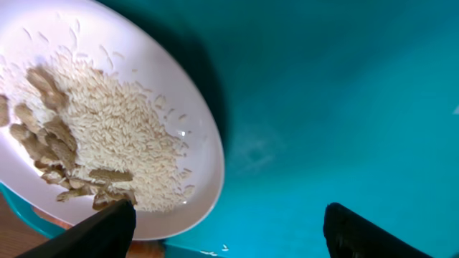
Query: Using clock directions with 12 straight ahead, is the white plate at (48, 18) nearer 9 o'clock or 3 o'clock for someone in front of the camera facing it? Answer in JSON.
Result: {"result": "3 o'clock"}
Query: Which thirds line would the white plate at (48, 18) have to cross the centre of the frame to reach: right or left? Answer in JSON.
Result: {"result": "right"}
